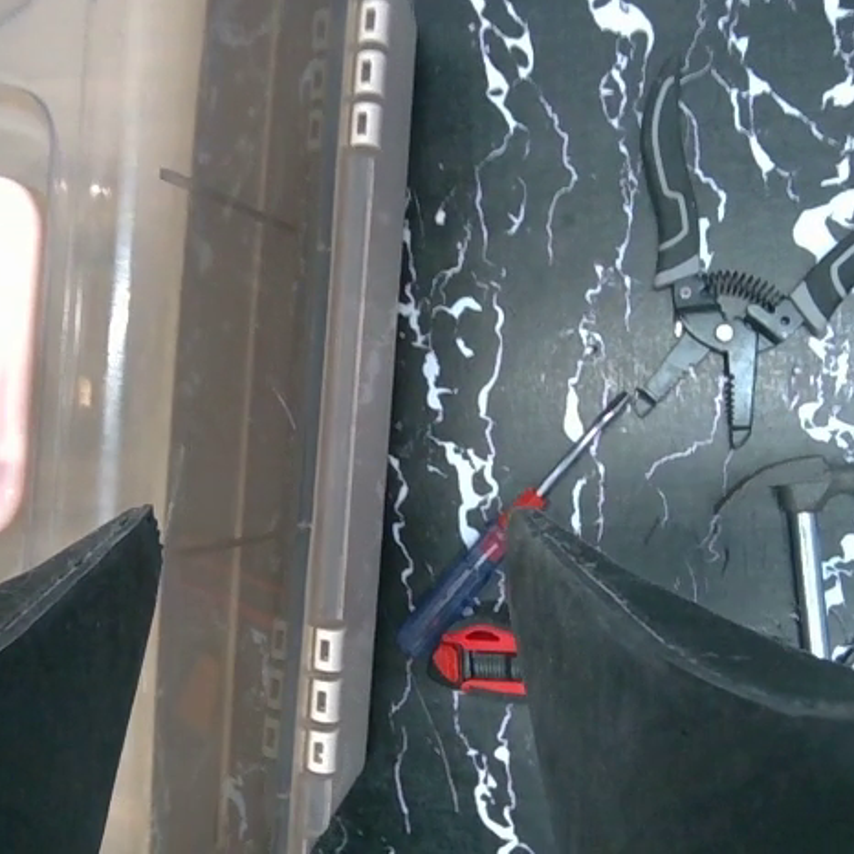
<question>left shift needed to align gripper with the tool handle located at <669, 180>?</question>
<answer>no</answer>
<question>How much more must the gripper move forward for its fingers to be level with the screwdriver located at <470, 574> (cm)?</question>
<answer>approximately 10.4 centimetres</answer>
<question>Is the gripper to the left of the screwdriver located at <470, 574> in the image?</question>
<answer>yes</answer>
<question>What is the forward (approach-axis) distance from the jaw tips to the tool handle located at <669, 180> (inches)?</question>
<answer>approximately 8.8 inches</answer>
